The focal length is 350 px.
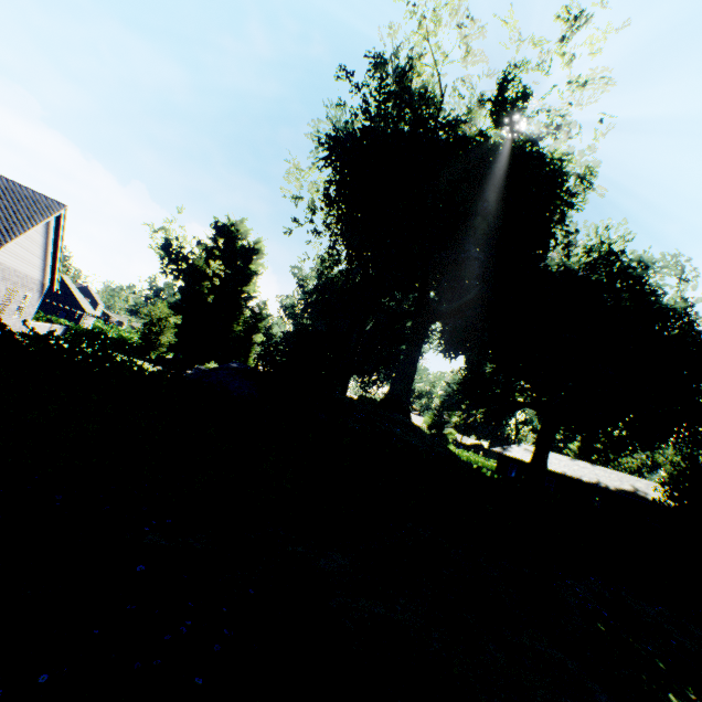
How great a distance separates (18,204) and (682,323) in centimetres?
4544

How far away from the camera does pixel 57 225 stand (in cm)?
2051

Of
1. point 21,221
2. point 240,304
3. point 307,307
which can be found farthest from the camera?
point 307,307

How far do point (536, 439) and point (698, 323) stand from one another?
17029 millimetres

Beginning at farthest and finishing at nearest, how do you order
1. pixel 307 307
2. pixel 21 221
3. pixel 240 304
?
1. pixel 307 307
2. pixel 240 304
3. pixel 21 221

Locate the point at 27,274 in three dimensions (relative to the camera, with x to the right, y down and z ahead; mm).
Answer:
(-18119, -4295, 19759)

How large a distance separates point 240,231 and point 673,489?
181ft

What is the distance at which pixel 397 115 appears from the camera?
18.1 meters

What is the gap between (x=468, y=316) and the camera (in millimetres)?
32528

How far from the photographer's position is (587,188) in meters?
22.1

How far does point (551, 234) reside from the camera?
80.3 feet

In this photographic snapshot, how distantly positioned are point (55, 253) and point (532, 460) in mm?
43944

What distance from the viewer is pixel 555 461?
142 feet

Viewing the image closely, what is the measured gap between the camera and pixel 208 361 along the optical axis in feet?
169

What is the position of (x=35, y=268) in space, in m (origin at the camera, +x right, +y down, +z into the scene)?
(-18.31, -4.78, 20.52)

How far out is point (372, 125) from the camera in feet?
102

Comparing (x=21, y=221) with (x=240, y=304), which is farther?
(x=240, y=304)

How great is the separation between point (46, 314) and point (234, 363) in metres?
50.1

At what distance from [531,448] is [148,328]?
48.5 metres

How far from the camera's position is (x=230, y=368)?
24.4 meters

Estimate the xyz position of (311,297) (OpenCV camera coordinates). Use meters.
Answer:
(-7.21, -9.80, 64.42)
